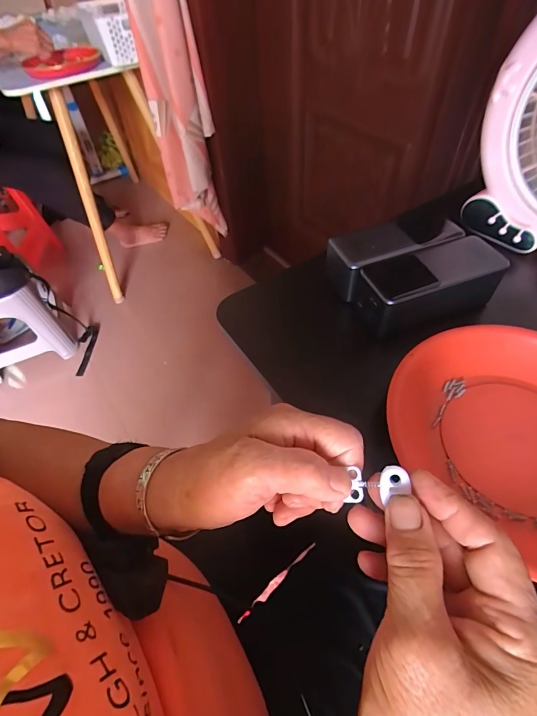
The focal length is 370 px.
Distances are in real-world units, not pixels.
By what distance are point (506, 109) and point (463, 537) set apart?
402 millimetres

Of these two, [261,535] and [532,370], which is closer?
[532,370]

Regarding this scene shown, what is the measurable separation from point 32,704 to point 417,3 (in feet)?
3.321

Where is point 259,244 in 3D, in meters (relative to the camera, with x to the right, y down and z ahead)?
(-0.033, -0.446, 1.466)

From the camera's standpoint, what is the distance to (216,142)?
4.041 feet

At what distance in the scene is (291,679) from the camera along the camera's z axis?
1.248 feet

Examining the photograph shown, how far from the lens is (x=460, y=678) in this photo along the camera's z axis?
13.5 centimetres

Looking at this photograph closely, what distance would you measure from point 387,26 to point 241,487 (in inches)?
37.62

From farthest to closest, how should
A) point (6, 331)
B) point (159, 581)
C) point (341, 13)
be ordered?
1. point (6, 331)
2. point (341, 13)
3. point (159, 581)

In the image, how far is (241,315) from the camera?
406 millimetres

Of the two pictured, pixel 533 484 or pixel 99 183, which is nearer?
pixel 533 484

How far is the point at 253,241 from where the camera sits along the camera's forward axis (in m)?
1.470

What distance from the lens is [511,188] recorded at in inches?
15.51

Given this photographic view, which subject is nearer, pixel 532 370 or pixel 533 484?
pixel 533 484

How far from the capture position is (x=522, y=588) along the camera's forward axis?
15.1 centimetres

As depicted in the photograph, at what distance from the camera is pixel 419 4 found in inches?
26.63

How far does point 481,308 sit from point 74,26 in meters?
1.629

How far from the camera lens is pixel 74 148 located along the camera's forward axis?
121.0cm

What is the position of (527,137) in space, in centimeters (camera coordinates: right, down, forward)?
(28.5, -24.3, 41.2)

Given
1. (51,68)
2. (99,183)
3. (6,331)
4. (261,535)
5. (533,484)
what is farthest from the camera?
(99,183)

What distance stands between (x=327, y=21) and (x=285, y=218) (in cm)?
57.5

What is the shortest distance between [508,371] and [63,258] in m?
1.922

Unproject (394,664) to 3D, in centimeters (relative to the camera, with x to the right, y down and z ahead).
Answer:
(4.8, 11.8, 14.3)
